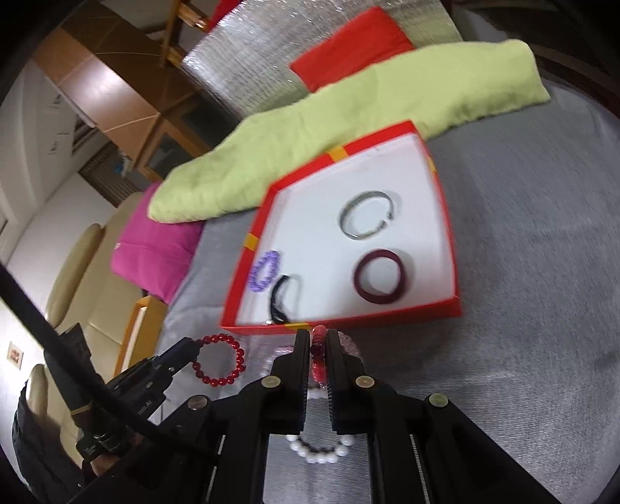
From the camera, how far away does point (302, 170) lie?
36.5 cm

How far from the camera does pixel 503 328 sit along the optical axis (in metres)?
0.117

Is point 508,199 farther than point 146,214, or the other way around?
point 146,214

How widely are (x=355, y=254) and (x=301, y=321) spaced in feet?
0.274

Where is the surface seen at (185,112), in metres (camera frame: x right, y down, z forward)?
(-0.542, -0.676, 0.724)

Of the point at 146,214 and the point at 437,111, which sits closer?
the point at 437,111

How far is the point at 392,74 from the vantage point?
0.889 feet

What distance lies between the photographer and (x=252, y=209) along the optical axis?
473 millimetres

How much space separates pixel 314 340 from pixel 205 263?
429 millimetres

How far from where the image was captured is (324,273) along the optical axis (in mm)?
243

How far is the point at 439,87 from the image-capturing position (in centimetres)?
21.7

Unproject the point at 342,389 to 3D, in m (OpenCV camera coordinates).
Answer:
(0.010, 0.041, 0.077)

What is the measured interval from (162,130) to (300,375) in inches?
42.04

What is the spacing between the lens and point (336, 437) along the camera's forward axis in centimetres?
14.5

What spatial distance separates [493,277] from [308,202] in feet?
0.871

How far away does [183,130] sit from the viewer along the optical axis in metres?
0.729

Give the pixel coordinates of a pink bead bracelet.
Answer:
(318, 368)

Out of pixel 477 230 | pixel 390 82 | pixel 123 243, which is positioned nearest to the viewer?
pixel 477 230
